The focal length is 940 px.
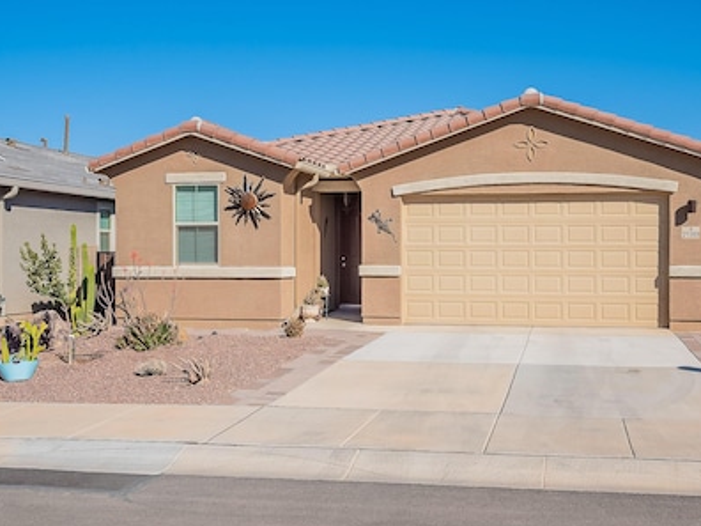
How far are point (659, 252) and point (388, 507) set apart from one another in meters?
11.1

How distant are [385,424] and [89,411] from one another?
3.20 metres

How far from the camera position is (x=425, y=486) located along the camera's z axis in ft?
24.3

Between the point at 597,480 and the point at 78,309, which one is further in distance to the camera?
the point at 78,309

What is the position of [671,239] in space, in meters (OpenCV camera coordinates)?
(5.64, -0.40, 16.19)

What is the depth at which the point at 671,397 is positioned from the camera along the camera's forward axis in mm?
10433

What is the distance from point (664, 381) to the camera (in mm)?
11447

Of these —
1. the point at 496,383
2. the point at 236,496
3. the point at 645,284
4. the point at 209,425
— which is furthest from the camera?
the point at 645,284

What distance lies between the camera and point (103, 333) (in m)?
16.5

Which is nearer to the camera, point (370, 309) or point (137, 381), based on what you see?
point (137, 381)

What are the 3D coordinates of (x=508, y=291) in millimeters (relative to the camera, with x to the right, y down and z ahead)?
(2906, 520, 17116)

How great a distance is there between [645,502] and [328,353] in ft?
25.7

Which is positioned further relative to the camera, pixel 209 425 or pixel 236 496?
pixel 209 425

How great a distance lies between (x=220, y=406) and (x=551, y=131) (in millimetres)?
9039

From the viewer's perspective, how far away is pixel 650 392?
10786mm

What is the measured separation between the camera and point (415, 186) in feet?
56.9

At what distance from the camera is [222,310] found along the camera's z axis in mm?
17806

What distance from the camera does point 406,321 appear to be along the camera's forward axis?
57.6ft

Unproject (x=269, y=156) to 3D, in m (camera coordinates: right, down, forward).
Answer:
(-1.46, -1.93, 17.22)

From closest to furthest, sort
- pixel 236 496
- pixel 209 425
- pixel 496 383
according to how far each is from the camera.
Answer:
pixel 236 496, pixel 209 425, pixel 496 383

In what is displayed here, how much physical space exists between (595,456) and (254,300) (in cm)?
1049

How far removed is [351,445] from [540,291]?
9269mm

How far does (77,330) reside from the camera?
15.6 metres
